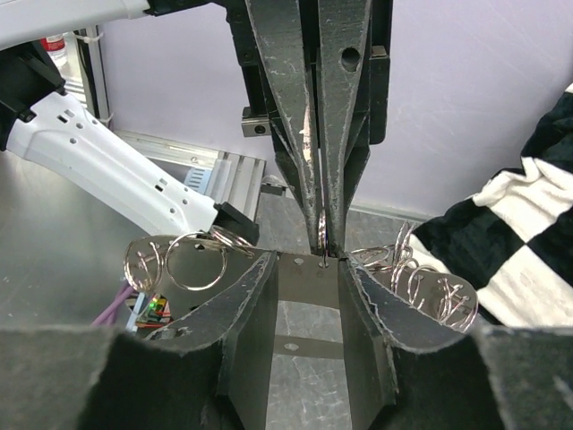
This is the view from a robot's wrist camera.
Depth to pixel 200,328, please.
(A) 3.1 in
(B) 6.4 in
(A) 3.1 in

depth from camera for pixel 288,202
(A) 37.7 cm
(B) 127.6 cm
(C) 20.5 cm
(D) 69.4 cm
(D) 69.4 cm

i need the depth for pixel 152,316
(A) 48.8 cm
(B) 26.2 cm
(A) 48.8 cm

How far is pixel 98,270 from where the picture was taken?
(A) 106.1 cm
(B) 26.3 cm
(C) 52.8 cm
(C) 52.8 cm

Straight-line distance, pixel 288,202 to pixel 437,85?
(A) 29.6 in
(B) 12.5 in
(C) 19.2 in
(B) 12.5 in

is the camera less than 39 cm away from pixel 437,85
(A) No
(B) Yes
(A) No

